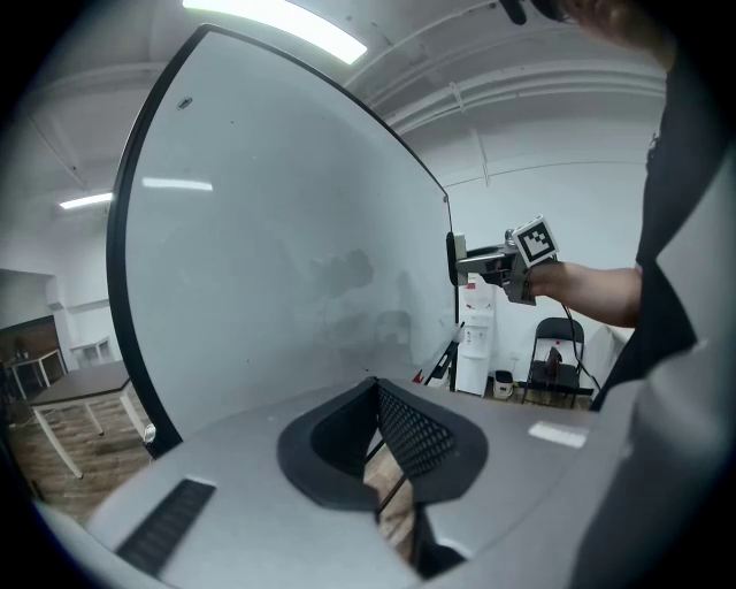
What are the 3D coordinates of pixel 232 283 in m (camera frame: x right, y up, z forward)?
(-0.151, 0.011, 0.162)

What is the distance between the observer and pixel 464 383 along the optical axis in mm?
1507

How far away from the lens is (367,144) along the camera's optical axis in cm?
34.0

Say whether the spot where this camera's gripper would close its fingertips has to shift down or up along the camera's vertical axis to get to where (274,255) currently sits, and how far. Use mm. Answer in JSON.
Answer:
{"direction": "up", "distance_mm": 100}

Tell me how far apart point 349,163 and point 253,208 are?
22.0 cm

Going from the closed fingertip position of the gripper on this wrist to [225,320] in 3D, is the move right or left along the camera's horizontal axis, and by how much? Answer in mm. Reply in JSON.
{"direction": "left", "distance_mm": 164}

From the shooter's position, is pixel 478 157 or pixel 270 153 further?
pixel 478 157

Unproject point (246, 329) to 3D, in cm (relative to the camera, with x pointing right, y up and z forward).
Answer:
(-14.2, -4.2, 17.3)

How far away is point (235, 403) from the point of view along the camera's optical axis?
15.3 centimetres

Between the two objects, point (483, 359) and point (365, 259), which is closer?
point (365, 259)

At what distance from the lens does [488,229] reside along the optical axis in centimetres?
144.9

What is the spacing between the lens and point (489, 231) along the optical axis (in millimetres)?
1444

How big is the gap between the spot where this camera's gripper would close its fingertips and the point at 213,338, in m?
0.177

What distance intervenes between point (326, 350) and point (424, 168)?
80.3 cm

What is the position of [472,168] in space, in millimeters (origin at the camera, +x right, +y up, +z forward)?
(1056, 1300, 1425)

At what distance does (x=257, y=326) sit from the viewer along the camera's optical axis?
183 millimetres

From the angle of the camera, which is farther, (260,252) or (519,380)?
(519,380)

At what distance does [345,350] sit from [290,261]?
0.176m

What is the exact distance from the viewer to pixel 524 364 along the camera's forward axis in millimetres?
1324

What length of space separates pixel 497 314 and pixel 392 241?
1.655 meters

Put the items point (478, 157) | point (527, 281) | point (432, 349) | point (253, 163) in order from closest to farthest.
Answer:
point (253, 163) → point (527, 281) → point (432, 349) → point (478, 157)

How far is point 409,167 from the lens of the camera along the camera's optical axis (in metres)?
0.524

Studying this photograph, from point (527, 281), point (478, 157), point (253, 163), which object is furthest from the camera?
point (478, 157)

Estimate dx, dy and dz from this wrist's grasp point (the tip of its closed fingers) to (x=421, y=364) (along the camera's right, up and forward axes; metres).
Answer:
(0.177, -0.204, 0.482)

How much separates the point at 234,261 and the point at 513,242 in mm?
428

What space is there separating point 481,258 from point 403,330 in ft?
0.893

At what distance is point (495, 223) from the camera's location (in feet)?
4.575
